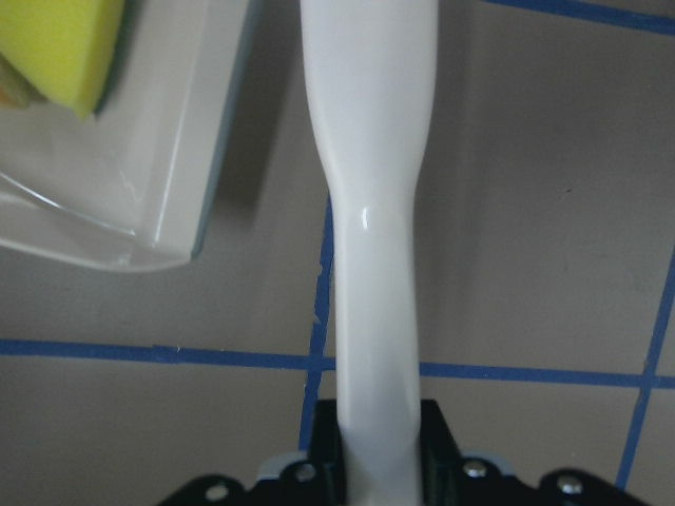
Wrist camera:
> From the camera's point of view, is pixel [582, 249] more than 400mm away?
No
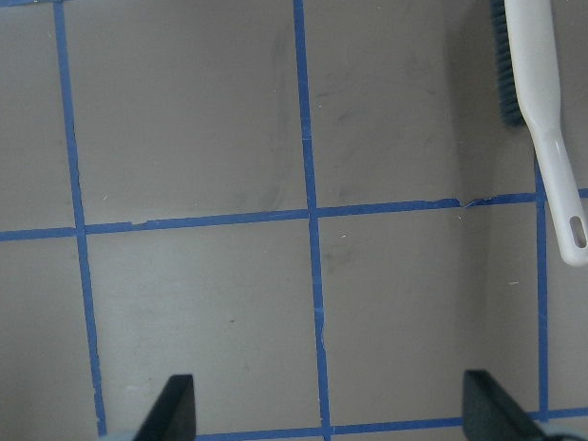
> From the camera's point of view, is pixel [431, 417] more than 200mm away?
Yes
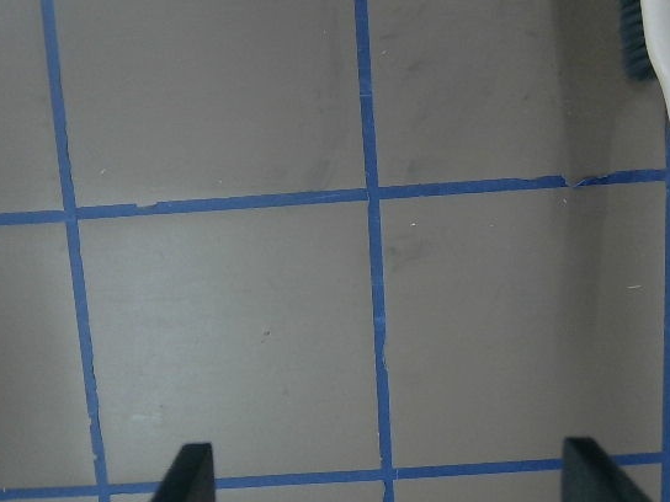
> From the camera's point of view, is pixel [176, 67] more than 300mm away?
Yes
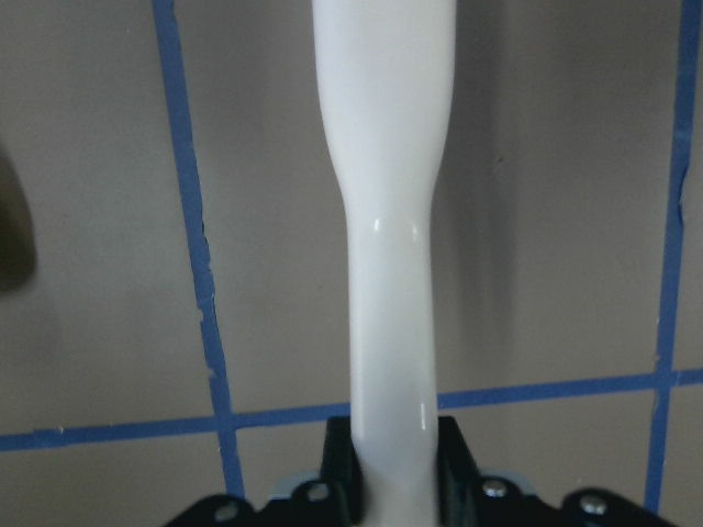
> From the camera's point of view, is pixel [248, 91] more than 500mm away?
No
